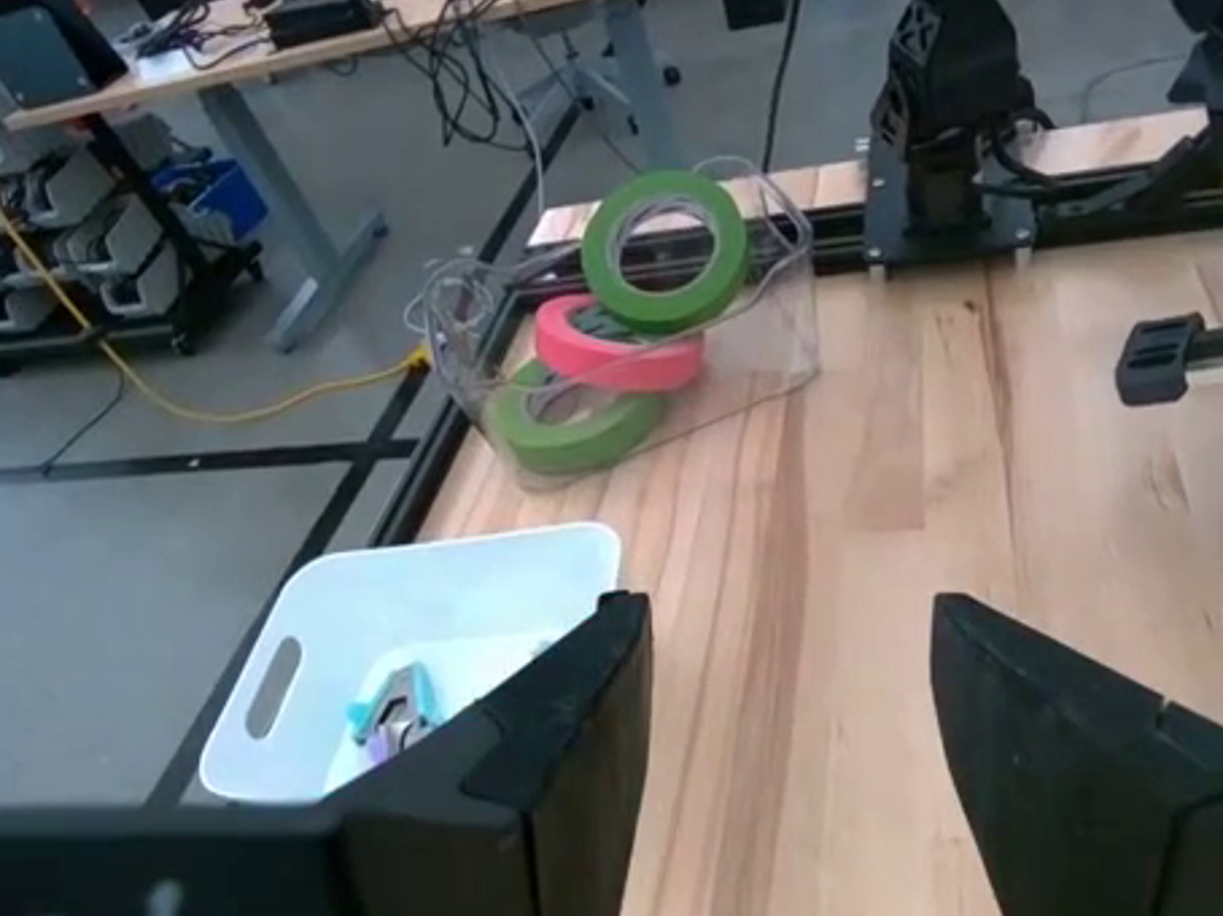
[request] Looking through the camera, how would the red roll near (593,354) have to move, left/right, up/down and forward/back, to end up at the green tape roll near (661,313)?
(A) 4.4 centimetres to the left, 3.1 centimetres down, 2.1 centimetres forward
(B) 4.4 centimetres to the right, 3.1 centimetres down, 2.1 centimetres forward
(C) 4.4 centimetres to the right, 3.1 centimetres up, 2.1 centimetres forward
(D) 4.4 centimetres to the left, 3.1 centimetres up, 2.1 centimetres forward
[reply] C
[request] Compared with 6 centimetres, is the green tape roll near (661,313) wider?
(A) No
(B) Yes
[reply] B
